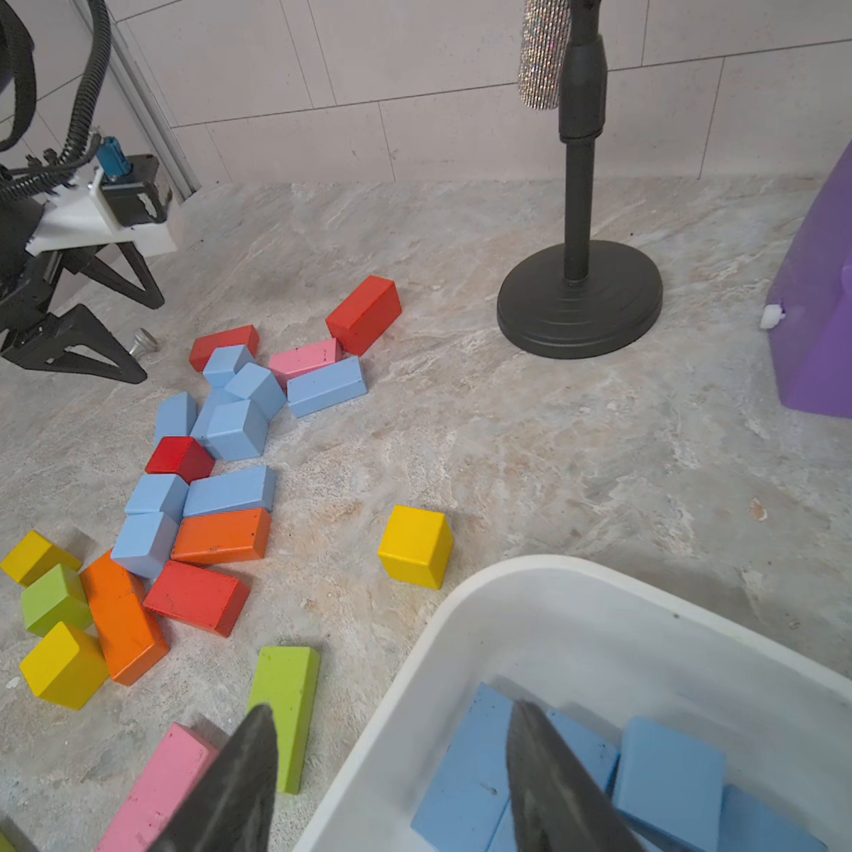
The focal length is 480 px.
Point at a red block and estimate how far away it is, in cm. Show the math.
Position in the image: (371, 306)
Edge pixels: (339, 341), (395, 286)
Size in pixels = sqrt((395 - 339)^2 + (341 - 286)^2) = 78 px
True size ≈ 6.6 cm
Distance = focal length * true size / size in pixels = 480 * 6.6 / 78 = 40.6 cm
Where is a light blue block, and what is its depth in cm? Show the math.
Position in the image: (329, 385)
Edge pixels: (288, 400), (362, 374)
Size in pixels = sqrt((362 - 288)^2 + (400 - 374)^2) = 78 px
True size ≈ 6.1 cm
Distance = focal length * true size / size in pixels = 480 * 6.1 / 78 = 37.5 cm
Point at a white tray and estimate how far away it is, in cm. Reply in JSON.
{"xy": [570, 634], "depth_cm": 21.7}
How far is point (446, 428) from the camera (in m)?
0.335
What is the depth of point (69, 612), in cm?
30.6
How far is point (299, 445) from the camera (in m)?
0.366
